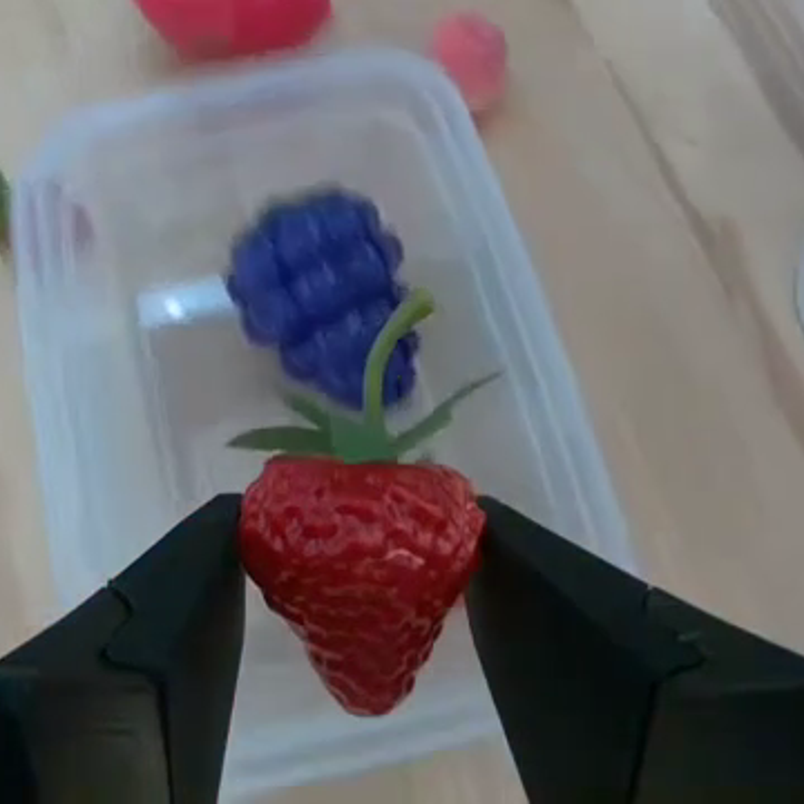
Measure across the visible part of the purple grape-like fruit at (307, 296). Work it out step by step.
Real size ≈ 4.9 cm
Edges: (280, 364), (349, 192)
Size in pixels = √((349 - 280)² + (364 - 192)²) = 185 px
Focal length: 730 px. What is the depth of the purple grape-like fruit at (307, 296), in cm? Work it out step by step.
Distance = focal length × real size / size in pixels = 730 × 4.9 / 185 = 19.3 cm
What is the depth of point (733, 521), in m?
0.21
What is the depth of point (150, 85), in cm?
26.4
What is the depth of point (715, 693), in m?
0.05
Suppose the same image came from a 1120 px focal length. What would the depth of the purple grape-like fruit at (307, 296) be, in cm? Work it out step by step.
Distance = focal length × real size / size in pixels = 1120 × 4.9 / 185 = 29.7 cm
